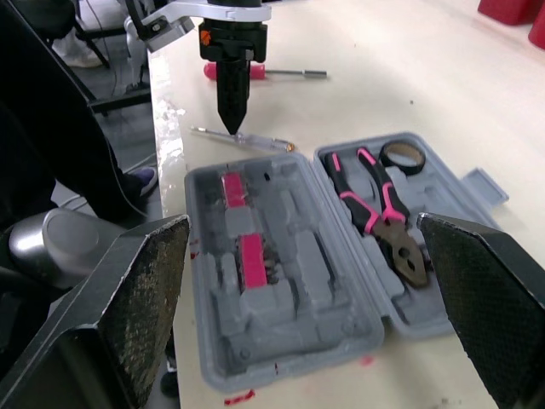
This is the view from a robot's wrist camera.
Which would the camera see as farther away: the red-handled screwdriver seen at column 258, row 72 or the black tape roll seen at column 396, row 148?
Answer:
the red-handled screwdriver
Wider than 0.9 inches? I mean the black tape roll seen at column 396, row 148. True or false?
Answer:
true
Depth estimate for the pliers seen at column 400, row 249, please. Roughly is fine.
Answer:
about 10 inches
